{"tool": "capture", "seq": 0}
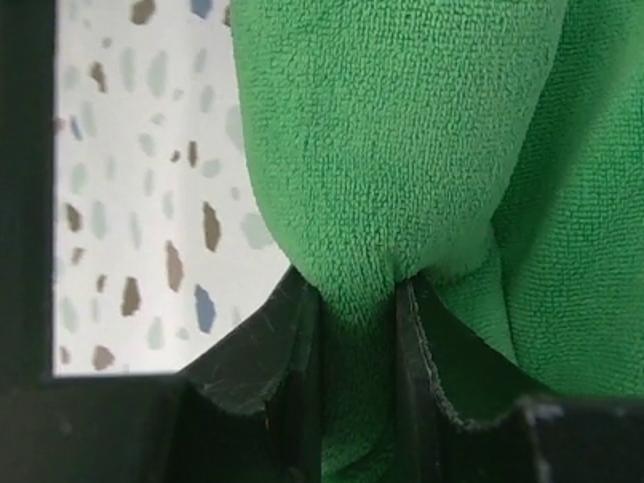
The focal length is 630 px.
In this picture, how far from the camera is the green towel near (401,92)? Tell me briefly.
Maybe 10.2 centimetres.
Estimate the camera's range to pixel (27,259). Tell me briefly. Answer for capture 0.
Estimated at 36.4 centimetres.
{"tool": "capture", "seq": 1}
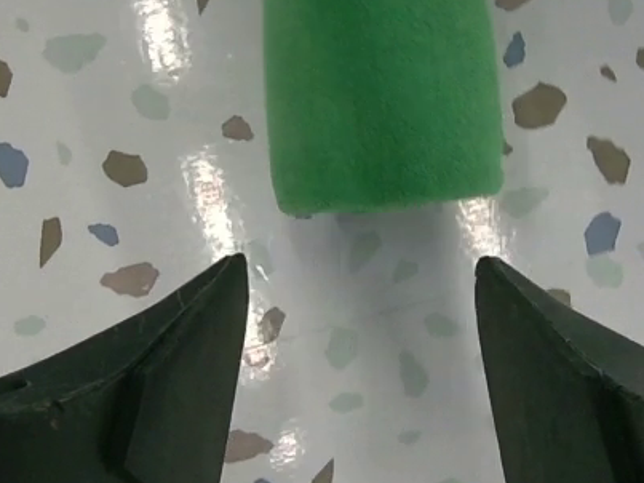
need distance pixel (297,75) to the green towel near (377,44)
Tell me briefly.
approx 2.2 centimetres
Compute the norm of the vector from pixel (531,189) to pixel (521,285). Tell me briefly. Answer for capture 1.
About 10.0 centimetres apart.
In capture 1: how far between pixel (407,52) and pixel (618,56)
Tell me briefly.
Straight line: 9.8 centimetres.
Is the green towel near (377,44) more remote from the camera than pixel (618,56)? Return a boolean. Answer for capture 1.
false
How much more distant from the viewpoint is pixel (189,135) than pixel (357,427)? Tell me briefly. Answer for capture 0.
Estimated 13.3 centimetres.
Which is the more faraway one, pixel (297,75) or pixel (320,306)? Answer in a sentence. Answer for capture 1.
Pixel (320,306) is the farther one.
